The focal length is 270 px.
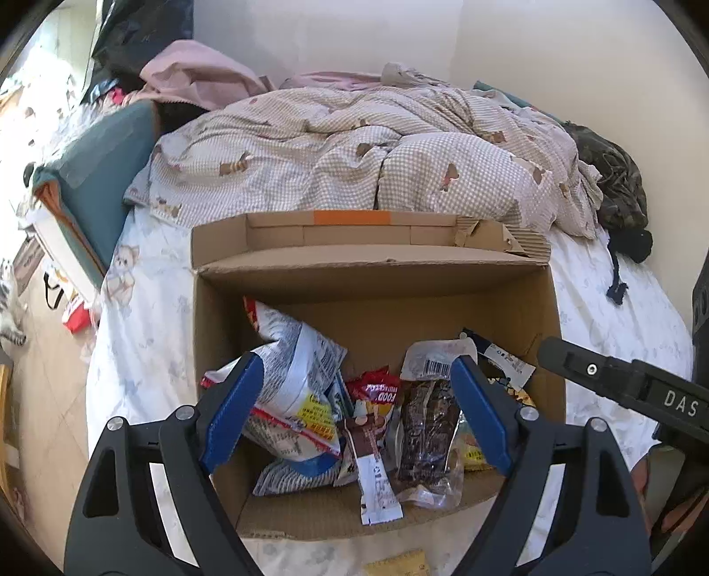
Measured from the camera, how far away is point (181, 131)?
1.683 ft

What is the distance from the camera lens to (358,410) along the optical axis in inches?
7.82

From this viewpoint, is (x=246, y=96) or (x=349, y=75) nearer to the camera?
(x=246, y=96)

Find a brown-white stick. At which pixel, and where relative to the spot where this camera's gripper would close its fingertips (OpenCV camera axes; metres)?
[375,474], offset (0.013, 0.097, 0.025)

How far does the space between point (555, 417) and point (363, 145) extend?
1.572 feet

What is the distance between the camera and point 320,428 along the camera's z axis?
0.16 m

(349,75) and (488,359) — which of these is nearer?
(488,359)

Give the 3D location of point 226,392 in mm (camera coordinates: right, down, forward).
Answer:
(-43, 36, 79)

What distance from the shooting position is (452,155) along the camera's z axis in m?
0.38

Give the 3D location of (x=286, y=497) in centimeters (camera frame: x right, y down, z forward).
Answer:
(-5.7, 17.5, 16.7)

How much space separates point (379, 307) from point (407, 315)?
0.03 m

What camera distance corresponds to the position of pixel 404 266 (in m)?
0.18

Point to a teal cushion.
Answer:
[103, 177]

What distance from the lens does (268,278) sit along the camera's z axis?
174 mm

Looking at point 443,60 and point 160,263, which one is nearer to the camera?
point 160,263

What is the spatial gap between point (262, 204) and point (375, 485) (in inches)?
17.40

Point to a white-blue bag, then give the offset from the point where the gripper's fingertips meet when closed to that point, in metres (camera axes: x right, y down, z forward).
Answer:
[296,390], offset (-0.035, 0.028, 0.019)

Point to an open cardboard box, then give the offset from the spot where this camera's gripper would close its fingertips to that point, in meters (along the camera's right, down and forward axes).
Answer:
(373, 279), offset (0.013, -0.038, 0.067)

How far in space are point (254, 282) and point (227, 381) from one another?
0.10 meters

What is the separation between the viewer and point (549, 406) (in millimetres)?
186

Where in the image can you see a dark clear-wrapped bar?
(427,425)

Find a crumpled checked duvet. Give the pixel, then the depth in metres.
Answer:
[354,150], 0.435 metres

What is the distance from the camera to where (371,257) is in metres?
0.17
